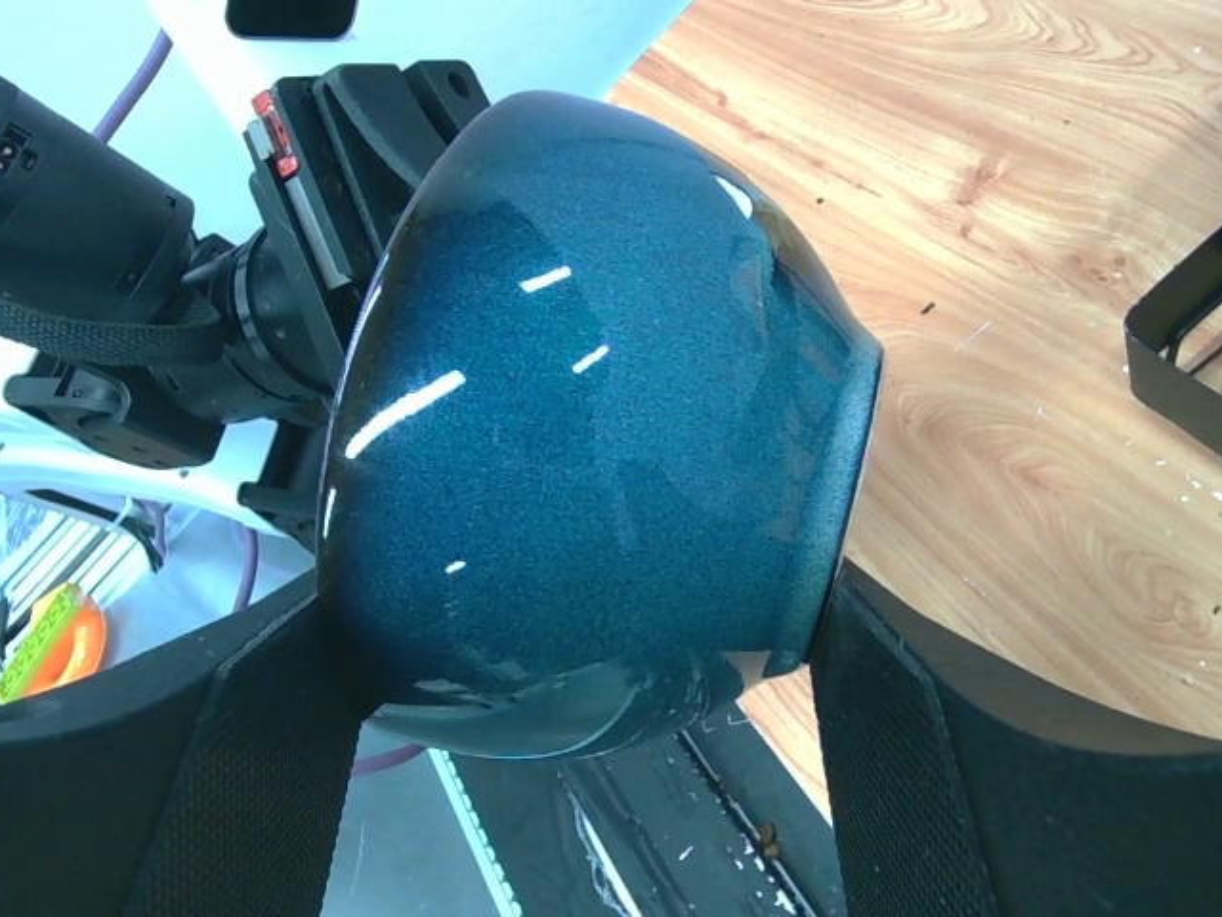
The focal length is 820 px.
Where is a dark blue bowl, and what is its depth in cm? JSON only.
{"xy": [613, 377], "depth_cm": 10.5}
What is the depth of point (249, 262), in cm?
24.6
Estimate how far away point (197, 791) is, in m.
0.08
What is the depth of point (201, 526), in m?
0.70
